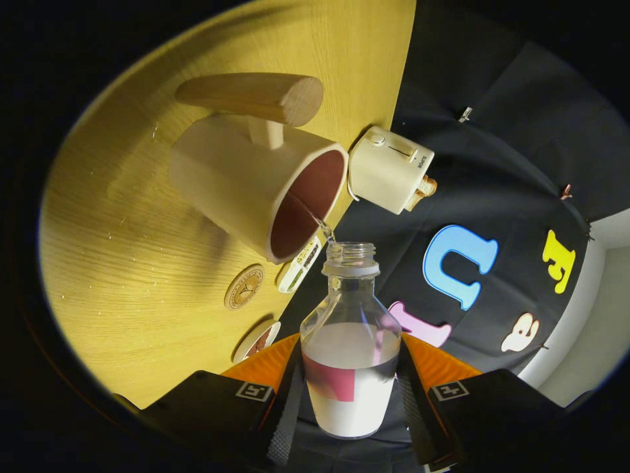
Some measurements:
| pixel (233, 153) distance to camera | 101 mm. |
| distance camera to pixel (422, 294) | 650 mm. |
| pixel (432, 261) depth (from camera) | 667 mm. |
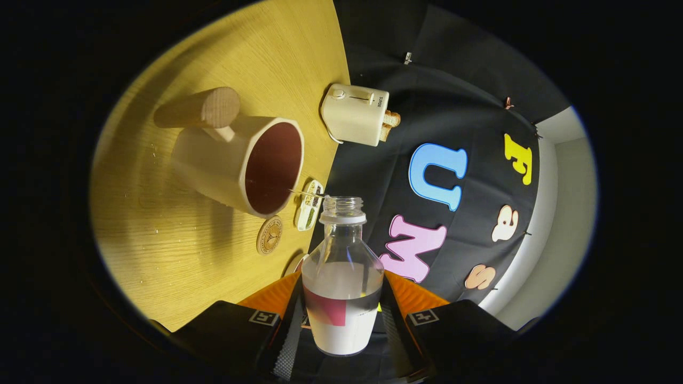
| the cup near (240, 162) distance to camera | 83 mm. |
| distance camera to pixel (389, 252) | 727 mm. |
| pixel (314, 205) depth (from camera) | 486 mm. |
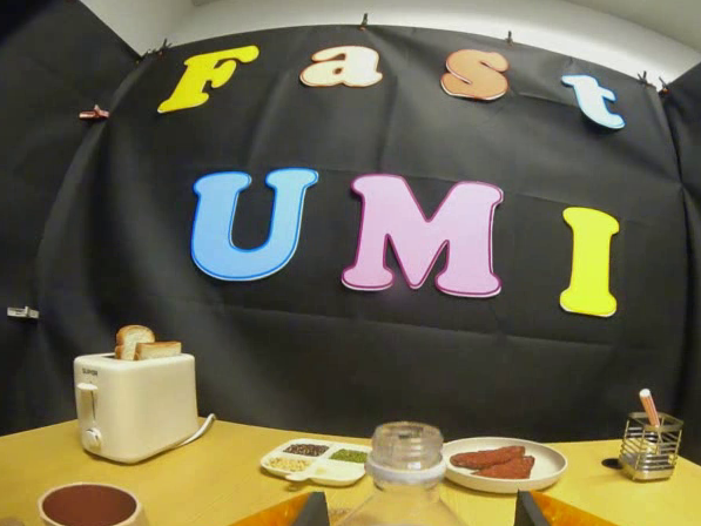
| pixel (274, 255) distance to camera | 820 mm. |
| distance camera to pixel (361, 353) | 740 mm. |
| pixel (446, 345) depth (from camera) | 721 mm. |
